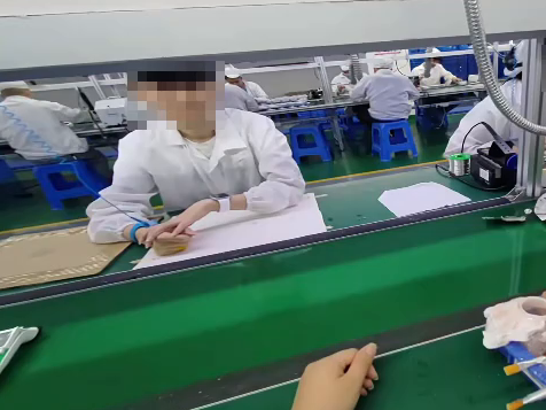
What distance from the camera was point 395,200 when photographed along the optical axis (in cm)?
87.3

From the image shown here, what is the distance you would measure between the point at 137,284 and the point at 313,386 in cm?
48.1

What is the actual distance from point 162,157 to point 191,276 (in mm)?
484

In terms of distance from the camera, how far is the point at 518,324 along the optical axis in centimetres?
31.5

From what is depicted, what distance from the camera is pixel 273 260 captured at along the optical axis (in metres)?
0.764

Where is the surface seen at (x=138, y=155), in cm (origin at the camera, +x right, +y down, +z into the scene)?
(-32.4, -17.3, 108.6)

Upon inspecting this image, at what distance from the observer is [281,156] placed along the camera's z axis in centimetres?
102.1

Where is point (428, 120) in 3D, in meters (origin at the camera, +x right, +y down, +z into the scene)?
(2.456, -1.848, 5.343)

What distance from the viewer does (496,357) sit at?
36.9 cm

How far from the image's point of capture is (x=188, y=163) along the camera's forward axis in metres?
1.088

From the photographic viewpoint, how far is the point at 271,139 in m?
1.031

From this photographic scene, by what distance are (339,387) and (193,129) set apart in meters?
0.886

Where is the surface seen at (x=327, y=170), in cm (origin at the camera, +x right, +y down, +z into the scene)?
(72.2, -61.7, 486.9)

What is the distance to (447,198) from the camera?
816 mm

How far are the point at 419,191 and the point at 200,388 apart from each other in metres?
0.700

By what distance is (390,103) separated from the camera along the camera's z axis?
11.781 ft

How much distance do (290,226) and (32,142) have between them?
410.7 centimetres
